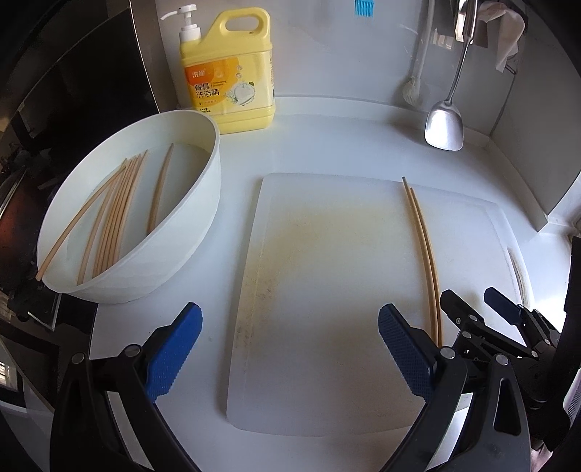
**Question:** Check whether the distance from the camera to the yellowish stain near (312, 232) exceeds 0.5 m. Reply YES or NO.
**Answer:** NO

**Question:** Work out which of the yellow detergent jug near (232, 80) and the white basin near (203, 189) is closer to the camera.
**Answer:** Pretty sure it's the white basin.

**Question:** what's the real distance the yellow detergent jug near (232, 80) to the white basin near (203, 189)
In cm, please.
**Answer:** Straight line: 20.9 cm.

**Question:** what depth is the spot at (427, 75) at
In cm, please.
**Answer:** Somewhere near 27.5 cm.

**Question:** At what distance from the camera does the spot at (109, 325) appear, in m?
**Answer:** About 0.175 m.

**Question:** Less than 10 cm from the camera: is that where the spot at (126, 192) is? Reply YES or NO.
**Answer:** NO

